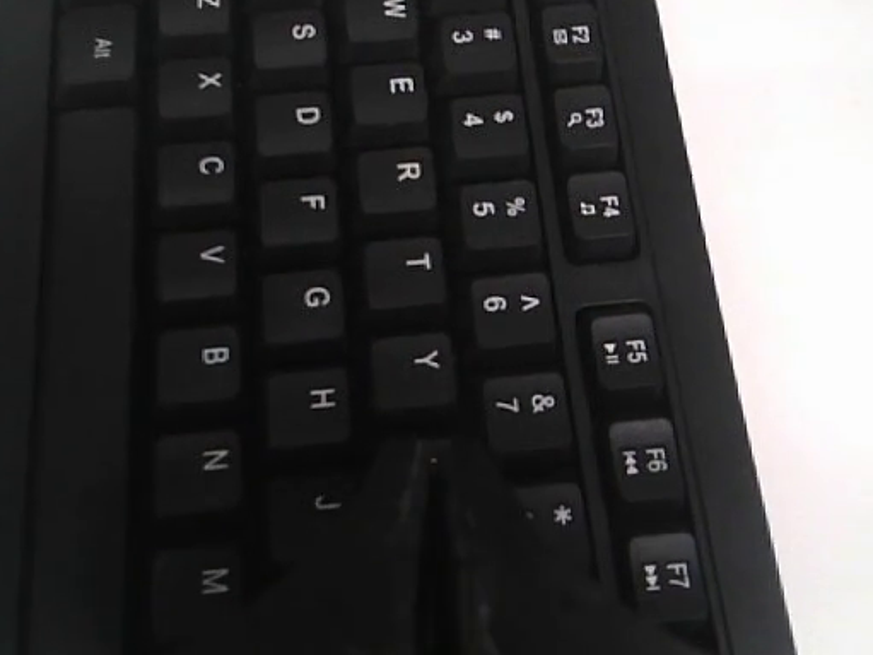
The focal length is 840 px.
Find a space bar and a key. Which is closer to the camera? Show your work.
Space bar: at (72, 645), depth ≈ 13.6 cm
Key: at (94, 69), depth ≈ 17.0 cm
Comparison: 13.6 < 17.0
Closer: space bar
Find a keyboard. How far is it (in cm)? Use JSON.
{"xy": [315, 195], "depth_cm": 16.1}
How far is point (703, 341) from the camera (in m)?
0.15
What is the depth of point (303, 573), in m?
0.08
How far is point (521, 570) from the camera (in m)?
0.08
